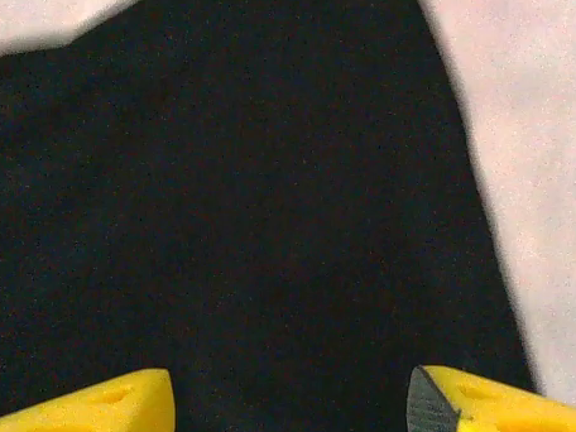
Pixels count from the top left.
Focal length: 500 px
Checking alignment with the black t-shirt at pixel column 202, row 180: does the arm go left or right?
Answer:
left
In gripper-forward terms, how far away is the black t-shirt at pixel column 202, row 180 from the tips, in centimeters? Just the number.
Answer:
12.6
